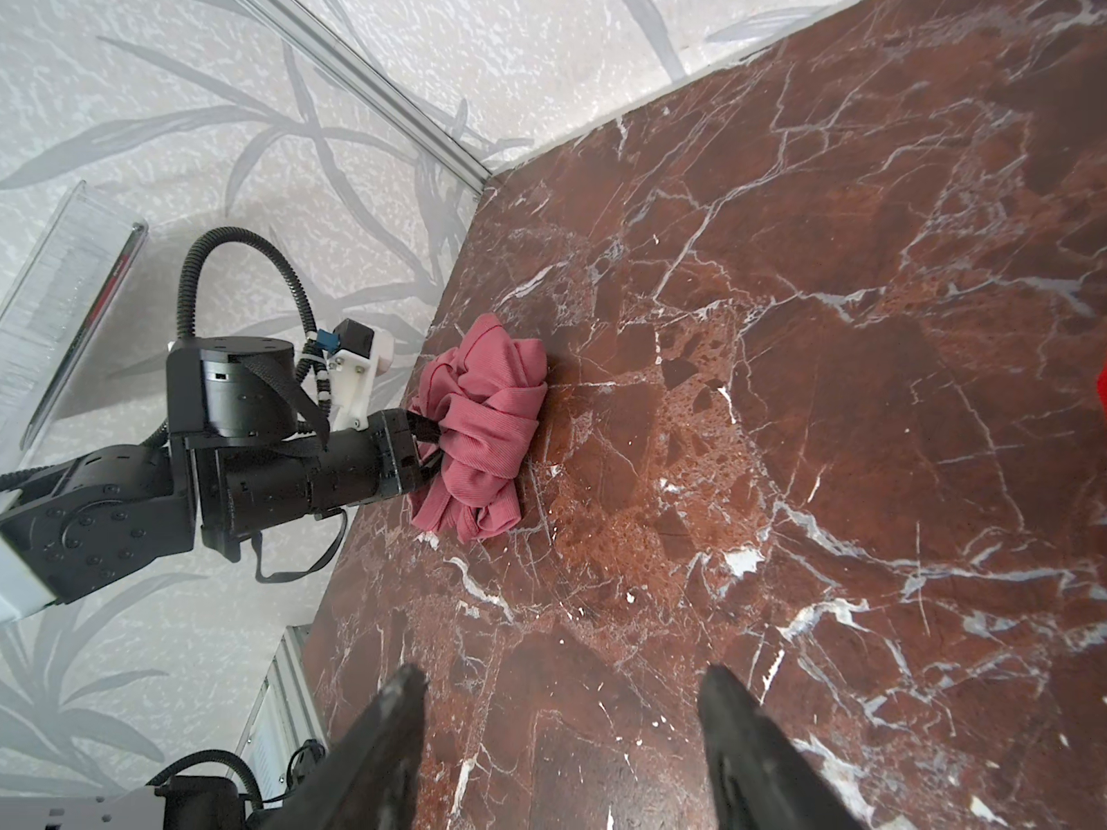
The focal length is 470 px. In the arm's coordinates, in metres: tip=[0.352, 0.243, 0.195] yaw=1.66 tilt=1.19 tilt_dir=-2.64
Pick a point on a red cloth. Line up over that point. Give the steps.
Red cloth: at (483, 384)
Going straight down, the gripper lands at: (846, 704)
Error right in the image ≈ -0.199 m
Error up in the image ≈ 0.229 m
Image right, in the arm's axes = (cos(yaw), sin(yaw)) = (cos(1.66), sin(1.66)) = (-0.089, 0.996)
Image up, in the arm's axes = (-sin(yaw), cos(yaw)) = (-0.996, -0.089)
Move = error right * image right + error up * image up = -0.199 * (-0.089, 0.996) + 0.229 * (-0.996, -0.089) = (-0.210, -0.219) m
Goal = tip + move = (0.352, 0.243) + (-0.210, -0.219) = (0.142, 0.024) m
Distance to move = sqrt((-0.210)^2 + (-0.219)^2) = 0.303 m
Lined up already (within 0.02 m)? 0.303 >= 0.02, so no
